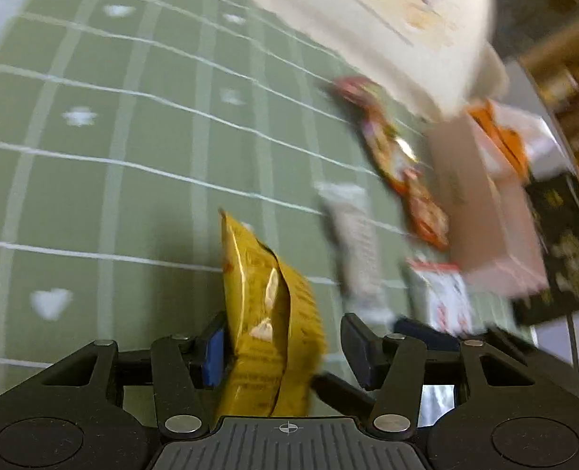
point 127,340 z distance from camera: 0.14 metres
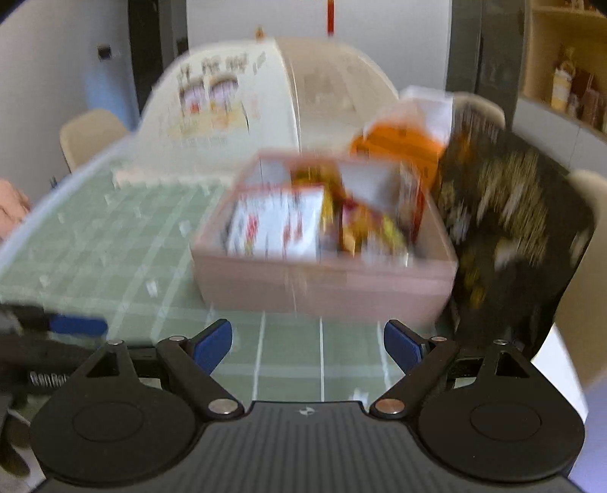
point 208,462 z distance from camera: 0.04 metres
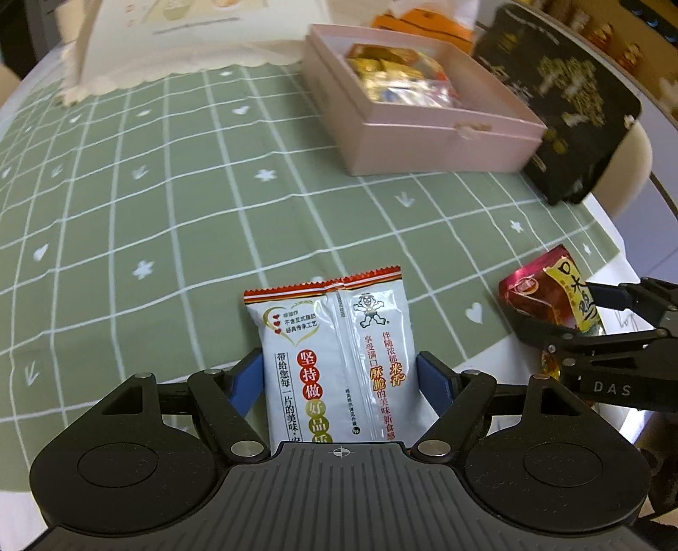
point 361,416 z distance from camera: 0.13 metres
